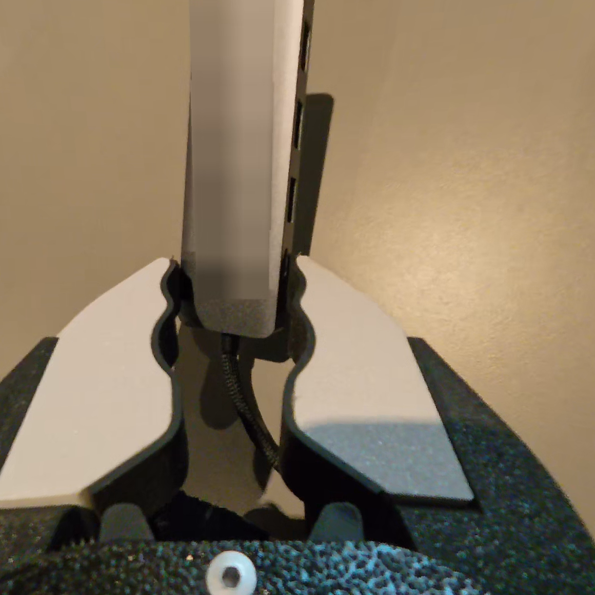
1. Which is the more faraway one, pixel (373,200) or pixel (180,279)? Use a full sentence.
Between pixel (373,200) and pixel (180,279), the one lying at greater depth is pixel (373,200).
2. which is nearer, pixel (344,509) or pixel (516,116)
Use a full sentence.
Between pixel (516,116) and pixel (344,509), the nearer to the camera turns out to be pixel (344,509).
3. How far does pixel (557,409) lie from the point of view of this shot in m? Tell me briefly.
The z-distance from the camera to pixel (557,409) is 0.126 m.
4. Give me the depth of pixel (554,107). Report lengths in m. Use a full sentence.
As far as I can tell, pixel (554,107) is 0.142 m from the camera.
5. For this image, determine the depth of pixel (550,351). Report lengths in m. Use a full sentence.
The estimated depth of pixel (550,351) from the camera is 0.129 m.
